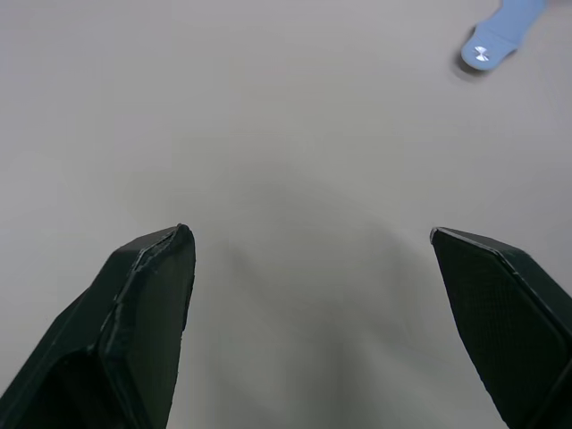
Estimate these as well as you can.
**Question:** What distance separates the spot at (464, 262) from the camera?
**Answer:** around 8.2 centimeters

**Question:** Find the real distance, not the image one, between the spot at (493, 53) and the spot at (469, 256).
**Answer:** around 11.7 centimeters

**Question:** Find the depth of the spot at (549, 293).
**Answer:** around 6.0 centimeters

